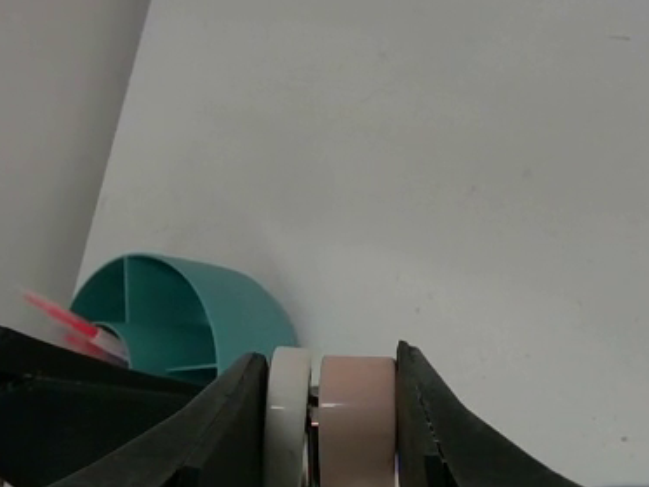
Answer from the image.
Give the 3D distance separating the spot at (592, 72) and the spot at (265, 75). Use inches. 9.3 in
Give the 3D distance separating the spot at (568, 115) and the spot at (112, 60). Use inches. 16.2 in
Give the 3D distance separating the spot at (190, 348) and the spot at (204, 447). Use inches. 13.5 in
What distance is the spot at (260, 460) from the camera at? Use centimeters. 12.2 cm
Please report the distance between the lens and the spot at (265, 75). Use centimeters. 51.5 cm
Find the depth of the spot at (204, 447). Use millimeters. 90 mm
